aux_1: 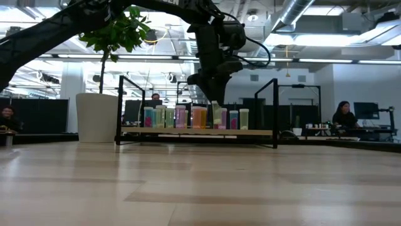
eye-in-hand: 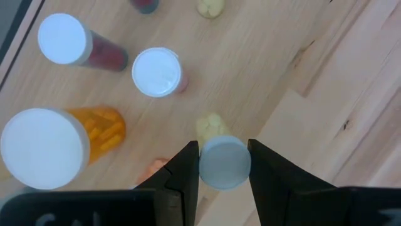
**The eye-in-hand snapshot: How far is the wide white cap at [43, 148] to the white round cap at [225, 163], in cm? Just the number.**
9.6

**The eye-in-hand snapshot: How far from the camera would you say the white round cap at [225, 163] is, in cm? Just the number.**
9.5

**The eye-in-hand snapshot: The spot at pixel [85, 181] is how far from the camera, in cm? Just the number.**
17.9

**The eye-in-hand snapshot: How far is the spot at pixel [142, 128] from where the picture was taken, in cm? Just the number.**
17.2

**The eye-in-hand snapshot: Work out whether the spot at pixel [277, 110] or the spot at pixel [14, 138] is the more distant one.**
spot at pixel [277, 110]

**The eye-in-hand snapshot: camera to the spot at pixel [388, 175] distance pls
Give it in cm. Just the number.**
21.6

